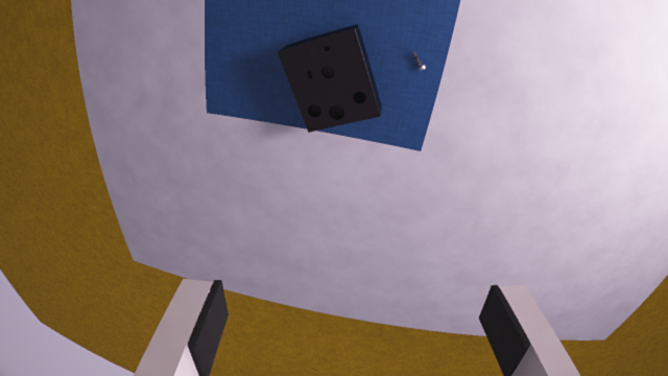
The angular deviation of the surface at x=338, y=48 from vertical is 90°.
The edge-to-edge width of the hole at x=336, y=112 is 19 millimetres.
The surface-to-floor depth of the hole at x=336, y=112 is 14 millimetres.
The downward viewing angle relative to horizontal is 54°.
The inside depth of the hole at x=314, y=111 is 14 millimetres.
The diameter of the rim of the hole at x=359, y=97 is 15 millimetres.
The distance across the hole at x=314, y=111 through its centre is 17 millimetres.
